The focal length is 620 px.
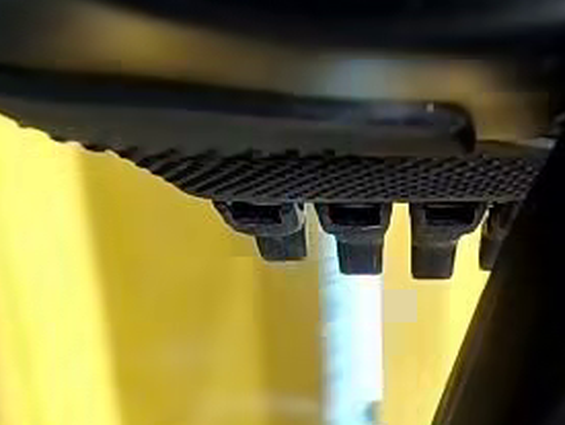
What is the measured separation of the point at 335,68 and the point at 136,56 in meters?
0.016

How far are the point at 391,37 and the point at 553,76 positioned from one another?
0.014 metres

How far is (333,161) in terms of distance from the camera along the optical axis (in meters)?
0.080

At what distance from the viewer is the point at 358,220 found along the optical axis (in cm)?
14.5

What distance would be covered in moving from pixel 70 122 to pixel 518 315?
46 mm

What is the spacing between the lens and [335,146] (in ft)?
0.214

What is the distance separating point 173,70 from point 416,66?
0.067 ft

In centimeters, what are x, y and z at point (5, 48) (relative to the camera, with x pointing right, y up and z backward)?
(-2.2, 1.3, -5.9)

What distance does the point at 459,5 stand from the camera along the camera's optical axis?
0.049 meters

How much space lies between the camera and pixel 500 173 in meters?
0.080

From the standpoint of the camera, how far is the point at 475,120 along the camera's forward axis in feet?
0.196

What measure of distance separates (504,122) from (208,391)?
0.614 metres

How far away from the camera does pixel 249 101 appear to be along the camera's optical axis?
2.40 inches

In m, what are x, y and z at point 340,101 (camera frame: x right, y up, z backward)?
(0.005, 0.010, -0.059)

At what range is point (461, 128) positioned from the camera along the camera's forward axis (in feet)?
0.197

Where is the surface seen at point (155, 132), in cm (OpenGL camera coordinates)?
(-1.2, 0.7, -6.8)

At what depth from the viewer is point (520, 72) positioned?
0.053 metres
